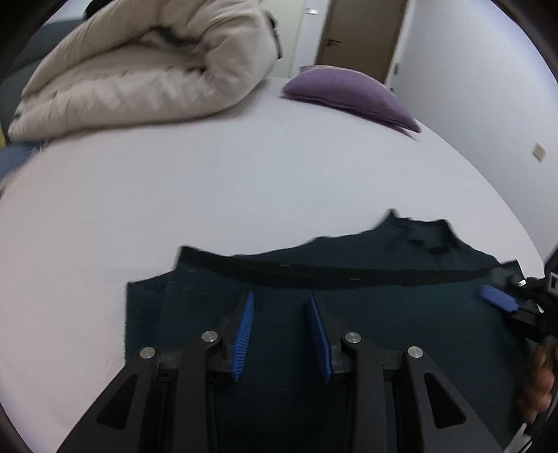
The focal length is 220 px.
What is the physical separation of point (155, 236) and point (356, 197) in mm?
207

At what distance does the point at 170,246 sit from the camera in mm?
149

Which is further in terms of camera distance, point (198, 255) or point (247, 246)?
point (247, 246)

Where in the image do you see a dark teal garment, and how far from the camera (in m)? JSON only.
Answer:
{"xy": [366, 314], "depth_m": 0.128}

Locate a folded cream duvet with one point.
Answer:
[140,70]

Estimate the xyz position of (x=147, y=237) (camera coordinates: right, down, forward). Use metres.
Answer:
(-0.107, -0.001, 0.150)

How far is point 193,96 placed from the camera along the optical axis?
276mm

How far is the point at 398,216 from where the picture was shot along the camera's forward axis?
0.204m

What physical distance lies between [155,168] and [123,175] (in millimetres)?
42

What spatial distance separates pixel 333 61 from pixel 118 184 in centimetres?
239.4

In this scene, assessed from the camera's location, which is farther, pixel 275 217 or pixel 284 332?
pixel 275 217

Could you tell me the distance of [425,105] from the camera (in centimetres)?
124.7

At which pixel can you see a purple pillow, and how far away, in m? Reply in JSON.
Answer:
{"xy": [349, 91], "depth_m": 0.447}

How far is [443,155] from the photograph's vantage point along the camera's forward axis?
44.7cm

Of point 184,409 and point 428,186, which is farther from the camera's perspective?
point 428,186

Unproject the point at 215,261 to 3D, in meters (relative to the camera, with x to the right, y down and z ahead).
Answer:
(-0.041, 0.015, 0.132)

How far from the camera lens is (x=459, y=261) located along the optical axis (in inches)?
6.83

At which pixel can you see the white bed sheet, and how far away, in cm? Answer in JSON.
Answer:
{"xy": [174, 195], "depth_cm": 18.6}

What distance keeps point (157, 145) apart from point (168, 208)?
0.497 ft

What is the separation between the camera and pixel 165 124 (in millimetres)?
302

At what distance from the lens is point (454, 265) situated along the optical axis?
0.168 metres
